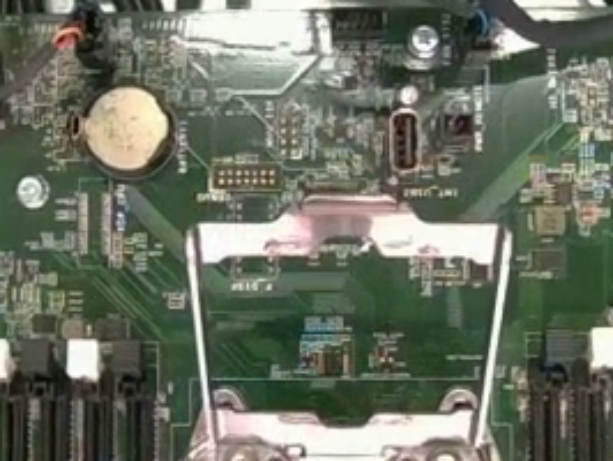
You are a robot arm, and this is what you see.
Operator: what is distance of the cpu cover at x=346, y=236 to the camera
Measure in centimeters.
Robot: approximately 21.3 cm
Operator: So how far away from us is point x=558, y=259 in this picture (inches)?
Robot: approximately 8.5 in
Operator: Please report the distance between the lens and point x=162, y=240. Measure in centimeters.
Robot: approximately 21.9 cm
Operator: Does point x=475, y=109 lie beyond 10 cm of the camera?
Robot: yep
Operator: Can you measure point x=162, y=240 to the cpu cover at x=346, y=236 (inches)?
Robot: approximately 1.7 in
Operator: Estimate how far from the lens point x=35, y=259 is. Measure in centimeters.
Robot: approximately 21.9 cm
